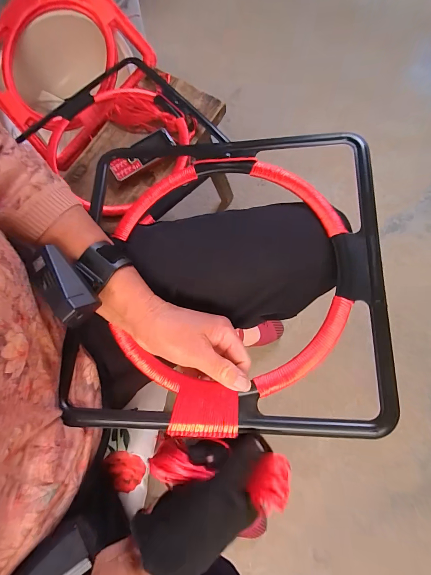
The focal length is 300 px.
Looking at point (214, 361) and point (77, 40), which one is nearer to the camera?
point (214, 361)

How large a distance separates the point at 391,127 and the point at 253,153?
954 mm

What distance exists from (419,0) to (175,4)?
91.5 centimetres

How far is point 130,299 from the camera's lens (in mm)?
275

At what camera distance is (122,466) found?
40.1cm

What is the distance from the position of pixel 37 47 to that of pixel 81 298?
91.2 centimetres

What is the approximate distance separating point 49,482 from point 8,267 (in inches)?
6.71

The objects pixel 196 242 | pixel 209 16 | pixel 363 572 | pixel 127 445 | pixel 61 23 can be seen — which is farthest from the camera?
pixel 209 16

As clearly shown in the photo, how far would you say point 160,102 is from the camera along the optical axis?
60.7 cm

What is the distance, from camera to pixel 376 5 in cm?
121.9

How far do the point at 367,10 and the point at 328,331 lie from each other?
1.621 meters

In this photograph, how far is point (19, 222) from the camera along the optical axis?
0.875 ft

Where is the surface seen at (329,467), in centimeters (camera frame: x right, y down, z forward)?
(28.5, 45.2, 74.1)

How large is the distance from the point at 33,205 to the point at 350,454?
853mm

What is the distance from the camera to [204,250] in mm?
347

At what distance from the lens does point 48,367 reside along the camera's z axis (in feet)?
0.847

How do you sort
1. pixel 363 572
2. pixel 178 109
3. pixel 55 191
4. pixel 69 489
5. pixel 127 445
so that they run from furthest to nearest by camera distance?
pixel 363 572
pixel 178 109
pixel 127 445
pixel 55 191
pixel 69 489

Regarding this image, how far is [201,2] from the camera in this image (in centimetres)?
111.4

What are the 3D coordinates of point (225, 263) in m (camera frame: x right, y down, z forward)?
(0.012, -0.027, 0.344)

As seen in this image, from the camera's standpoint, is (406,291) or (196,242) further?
(406,291)

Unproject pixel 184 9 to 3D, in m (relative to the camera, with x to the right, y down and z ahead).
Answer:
(-0.122, -1.084, 1.154)

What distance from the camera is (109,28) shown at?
68.1 centimetres

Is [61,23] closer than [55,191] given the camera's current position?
No
